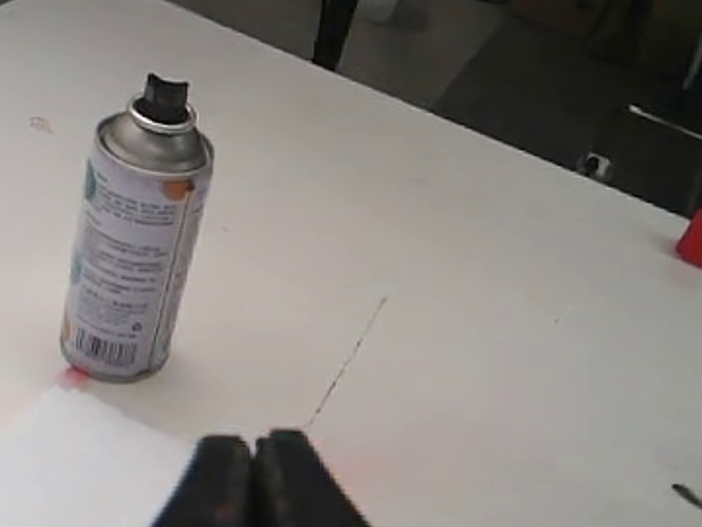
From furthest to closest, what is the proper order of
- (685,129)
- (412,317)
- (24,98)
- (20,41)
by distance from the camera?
(685,129) > (20,41) > (24,98) > (412,317)

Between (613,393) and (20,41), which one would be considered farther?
(20,41)

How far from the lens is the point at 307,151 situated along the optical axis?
767 mm

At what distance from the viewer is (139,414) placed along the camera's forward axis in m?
0.487

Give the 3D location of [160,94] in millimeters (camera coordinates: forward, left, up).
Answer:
(428, 86, 76)

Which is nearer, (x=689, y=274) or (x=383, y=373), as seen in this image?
(x=383, y=373)

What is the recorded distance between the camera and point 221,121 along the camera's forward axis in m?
0.766

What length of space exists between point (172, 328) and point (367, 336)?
136 mm

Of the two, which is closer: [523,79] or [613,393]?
[613,393]

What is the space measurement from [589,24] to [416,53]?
0.834 meters

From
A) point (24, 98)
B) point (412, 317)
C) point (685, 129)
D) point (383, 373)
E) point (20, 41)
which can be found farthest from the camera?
point (685, 129)

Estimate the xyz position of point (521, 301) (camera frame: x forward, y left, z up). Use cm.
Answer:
(68.0, -11.6, -2.6)

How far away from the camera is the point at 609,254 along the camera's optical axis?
30.25 inches

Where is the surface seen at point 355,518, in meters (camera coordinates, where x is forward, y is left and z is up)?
(0.094, 0.000, -0.025)

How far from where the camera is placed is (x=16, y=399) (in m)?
0.472

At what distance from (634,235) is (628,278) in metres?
0.070

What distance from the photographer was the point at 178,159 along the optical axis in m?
0.434

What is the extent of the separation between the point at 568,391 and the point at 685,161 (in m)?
2.573

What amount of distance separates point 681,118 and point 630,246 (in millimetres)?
2641

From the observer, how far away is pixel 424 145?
2.728ft

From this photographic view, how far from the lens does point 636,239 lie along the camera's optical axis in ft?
2.633

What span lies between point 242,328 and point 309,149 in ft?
0.792

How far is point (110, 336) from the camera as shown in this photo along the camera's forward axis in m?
0.480
